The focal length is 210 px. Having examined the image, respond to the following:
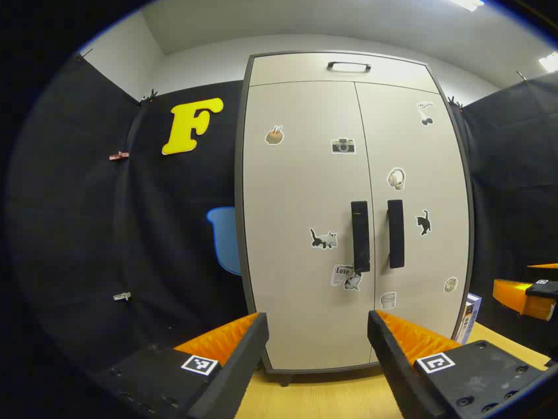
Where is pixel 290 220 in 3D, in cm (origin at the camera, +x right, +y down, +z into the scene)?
(2.1, 2.3, 40.5)

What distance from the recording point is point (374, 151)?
389mm

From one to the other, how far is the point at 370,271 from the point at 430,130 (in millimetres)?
402

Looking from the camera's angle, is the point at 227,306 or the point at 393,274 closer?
the point at 393,274

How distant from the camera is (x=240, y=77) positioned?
897mm

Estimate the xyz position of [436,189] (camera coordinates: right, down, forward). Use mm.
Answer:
(338, -55, 363)

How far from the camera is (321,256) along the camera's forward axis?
39.4cm

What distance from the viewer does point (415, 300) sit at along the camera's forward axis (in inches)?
14.06

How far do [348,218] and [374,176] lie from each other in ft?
0.365

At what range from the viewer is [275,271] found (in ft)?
1.328

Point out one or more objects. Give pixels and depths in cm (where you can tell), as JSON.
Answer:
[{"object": "wooden table", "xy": [317, 410]}, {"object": "shoe cabinet", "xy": [357, 213], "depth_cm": 35.3}]

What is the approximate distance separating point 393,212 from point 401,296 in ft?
0.716

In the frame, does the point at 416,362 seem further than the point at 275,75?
No

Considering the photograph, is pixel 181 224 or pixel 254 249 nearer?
pixel 254 249

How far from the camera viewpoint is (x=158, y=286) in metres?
0.819

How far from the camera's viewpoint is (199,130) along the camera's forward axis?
853mm

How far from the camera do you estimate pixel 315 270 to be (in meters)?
0.394

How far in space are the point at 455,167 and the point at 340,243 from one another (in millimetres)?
352
